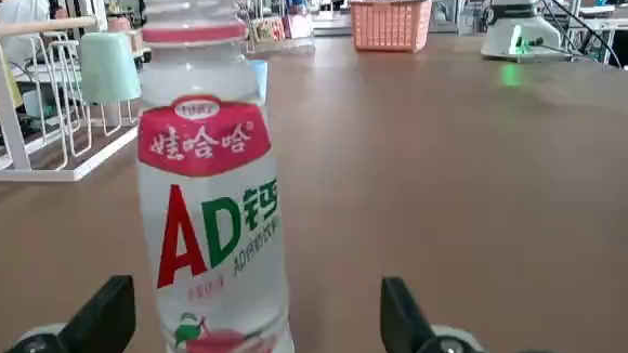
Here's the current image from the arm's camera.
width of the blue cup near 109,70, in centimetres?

6.5 cm.

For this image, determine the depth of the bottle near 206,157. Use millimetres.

153 mm.

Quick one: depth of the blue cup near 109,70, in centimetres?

52.9 cm.

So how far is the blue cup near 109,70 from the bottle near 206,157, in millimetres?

434 mm.

